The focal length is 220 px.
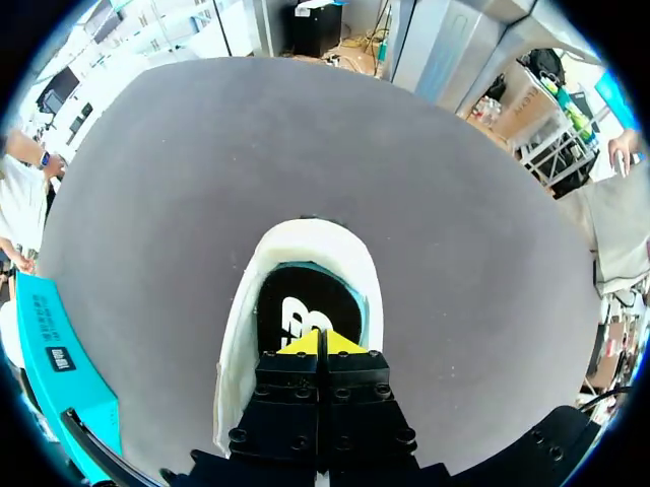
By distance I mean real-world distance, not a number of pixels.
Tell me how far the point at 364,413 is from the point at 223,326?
0.168 metres

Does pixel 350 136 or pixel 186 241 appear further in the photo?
pixel 350 136

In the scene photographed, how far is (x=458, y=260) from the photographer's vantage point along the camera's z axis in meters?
0.199

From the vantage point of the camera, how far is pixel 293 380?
7.0 centimetres

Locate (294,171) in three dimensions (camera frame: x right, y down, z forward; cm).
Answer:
(-3.1, -8.2, 21.8)

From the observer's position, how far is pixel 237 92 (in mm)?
253

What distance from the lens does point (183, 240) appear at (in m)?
0.199

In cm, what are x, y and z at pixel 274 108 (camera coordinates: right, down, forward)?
(-6.6, -19.1, 24.2)

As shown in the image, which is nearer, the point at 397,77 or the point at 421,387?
the point at 421,387

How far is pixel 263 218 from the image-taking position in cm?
20.5

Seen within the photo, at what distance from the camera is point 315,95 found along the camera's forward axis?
249 mm

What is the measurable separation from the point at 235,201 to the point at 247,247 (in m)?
0.053

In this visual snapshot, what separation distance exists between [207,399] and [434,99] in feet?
2.625

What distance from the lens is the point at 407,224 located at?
20.6 centimetres

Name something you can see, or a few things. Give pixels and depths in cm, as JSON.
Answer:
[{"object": "black insole", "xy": [296, 305], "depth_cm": 11.4}]

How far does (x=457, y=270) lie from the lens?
196mm

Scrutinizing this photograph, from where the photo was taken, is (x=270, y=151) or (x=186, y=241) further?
(x=270, y=151)

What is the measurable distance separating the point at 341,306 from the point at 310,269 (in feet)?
0.087
